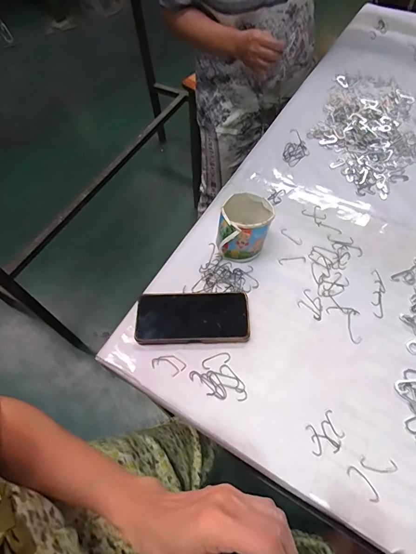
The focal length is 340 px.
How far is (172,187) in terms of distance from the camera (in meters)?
1.935

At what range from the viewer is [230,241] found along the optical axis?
1.753 ft

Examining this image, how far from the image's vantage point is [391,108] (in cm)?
75.7

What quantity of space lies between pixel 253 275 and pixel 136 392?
0.873 metres

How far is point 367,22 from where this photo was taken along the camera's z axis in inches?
37.78

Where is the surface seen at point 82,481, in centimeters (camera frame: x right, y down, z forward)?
(-10.9, 17.8, 29.1)

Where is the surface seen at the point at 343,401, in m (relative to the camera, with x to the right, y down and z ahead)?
(0.179, 0.166, 0.446)

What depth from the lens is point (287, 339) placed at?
49.2cm

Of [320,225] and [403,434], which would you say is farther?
[320,225]

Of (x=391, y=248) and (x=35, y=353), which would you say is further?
(x=35, y=353)

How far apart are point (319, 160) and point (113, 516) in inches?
26.37

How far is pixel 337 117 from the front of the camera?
745 mm

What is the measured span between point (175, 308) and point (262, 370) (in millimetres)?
158

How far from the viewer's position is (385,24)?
3.113ft

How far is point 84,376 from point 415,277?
115.9 centimetres

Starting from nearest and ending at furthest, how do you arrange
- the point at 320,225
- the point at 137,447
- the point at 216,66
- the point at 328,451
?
1. the point at 328,451
2. the point at 137,447
3. the point at 320,225
4. the point at 216,66

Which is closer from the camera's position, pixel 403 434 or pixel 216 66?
pixel 403 434

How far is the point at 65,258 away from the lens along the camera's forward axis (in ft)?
5.094

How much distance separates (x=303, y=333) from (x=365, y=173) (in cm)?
36.9

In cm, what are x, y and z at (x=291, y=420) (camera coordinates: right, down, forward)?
(10.7, 18.5, 43.1)

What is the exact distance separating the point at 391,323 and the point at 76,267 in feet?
4.664

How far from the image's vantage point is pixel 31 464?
1.016 feet

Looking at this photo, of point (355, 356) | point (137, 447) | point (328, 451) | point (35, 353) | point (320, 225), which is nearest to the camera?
point (328, 451)
